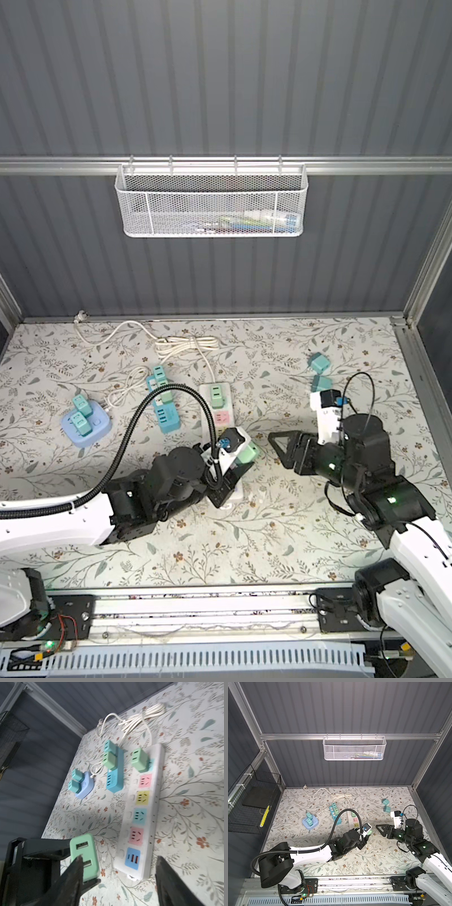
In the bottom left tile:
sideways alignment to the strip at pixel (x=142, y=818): 5.4 cm right.
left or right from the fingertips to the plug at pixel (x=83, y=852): Left.
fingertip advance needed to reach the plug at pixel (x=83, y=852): 2.9 cm.
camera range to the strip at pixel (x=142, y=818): 28.1 cm.
